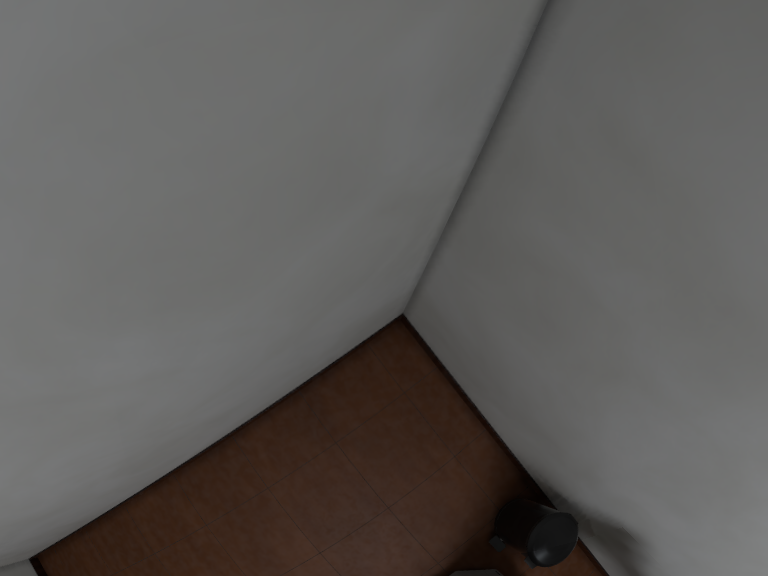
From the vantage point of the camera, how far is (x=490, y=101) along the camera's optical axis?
48.5 centimetres

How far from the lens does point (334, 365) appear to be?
156.0cm

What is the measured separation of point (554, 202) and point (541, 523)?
1.23m

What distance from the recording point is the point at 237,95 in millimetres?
230

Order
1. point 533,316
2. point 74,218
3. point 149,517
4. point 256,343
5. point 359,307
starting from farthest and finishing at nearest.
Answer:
point 149,517 → point 359,307 → point 533,316 → point 256,343 → point 74,218

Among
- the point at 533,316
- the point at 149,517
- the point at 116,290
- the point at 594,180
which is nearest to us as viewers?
the point at 116,290

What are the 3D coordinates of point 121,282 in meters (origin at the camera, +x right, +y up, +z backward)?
(-0.270, 0.006, -0.295)

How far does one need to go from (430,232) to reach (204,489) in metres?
1.50

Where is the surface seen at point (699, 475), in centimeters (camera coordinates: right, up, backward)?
(70.1, -41.7, -48.2)

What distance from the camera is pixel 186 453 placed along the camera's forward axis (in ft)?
3.81

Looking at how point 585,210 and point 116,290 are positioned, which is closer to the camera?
point 116,290

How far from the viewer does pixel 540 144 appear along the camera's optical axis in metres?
0.50

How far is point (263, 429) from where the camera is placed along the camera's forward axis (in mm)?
1454

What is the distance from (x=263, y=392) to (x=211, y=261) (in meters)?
0.87

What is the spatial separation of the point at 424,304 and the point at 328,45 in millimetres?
1151

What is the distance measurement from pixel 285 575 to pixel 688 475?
1612mm

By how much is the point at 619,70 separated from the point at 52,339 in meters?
0.73

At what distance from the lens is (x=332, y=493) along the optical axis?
4.534 feet

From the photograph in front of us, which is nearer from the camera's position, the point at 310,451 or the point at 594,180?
the point at 594,180

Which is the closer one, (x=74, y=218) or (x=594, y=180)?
(x=74, y=218)

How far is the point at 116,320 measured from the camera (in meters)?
0.33

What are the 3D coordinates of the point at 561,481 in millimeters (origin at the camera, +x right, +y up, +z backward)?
(707, -771, -1142)

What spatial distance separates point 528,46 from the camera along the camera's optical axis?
15.76 inches
